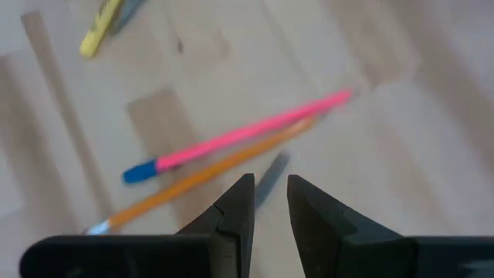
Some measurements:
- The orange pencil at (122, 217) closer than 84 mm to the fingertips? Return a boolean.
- false
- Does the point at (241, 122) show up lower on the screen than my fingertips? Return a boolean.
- false
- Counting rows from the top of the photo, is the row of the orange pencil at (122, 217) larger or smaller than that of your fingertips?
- larger
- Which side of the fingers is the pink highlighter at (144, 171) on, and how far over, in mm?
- left 82 mm
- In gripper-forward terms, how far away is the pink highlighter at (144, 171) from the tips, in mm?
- about 58 mm
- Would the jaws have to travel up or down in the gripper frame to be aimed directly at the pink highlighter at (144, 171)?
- down
